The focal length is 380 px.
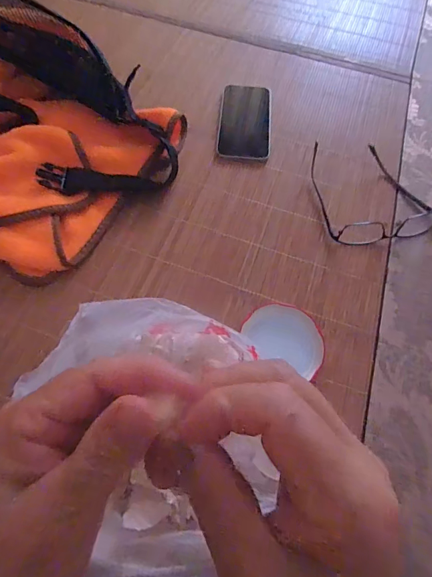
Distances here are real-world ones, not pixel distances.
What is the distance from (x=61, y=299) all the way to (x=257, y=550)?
0.323 m

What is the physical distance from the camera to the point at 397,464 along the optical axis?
356mm

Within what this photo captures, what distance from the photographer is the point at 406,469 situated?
1.162ft

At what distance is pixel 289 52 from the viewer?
60.5 cm

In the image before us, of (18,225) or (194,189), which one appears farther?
(194,189)

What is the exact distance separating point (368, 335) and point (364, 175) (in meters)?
0.219

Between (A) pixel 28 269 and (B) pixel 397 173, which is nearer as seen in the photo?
(A) pixel 28 269

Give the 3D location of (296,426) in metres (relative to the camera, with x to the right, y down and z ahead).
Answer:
(0.028, 0.047, 0.139)

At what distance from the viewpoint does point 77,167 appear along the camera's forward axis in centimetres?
44.6

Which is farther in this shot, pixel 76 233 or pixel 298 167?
pixel 298 167

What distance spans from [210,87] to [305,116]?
5.99 inches

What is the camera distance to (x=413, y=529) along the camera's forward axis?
0.339m

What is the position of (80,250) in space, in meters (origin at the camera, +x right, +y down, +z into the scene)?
(-0.149, -0.044, 0.421)

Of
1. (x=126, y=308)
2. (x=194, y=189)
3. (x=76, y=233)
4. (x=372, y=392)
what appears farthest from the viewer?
(x=194, y=189)

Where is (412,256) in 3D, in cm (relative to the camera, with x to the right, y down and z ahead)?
(22.9, -3.9, 44.6)

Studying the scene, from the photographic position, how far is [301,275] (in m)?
0.430

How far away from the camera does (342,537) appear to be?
13.3 centimetres

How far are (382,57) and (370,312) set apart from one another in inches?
18.75

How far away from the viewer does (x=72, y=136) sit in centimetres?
45.3

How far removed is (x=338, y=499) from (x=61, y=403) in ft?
0.363

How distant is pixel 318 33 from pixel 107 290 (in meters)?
0.590

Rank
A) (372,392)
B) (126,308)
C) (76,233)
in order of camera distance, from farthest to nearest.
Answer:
(76,233)
(372,392)
(126,308)

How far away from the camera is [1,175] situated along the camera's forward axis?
41.7cm
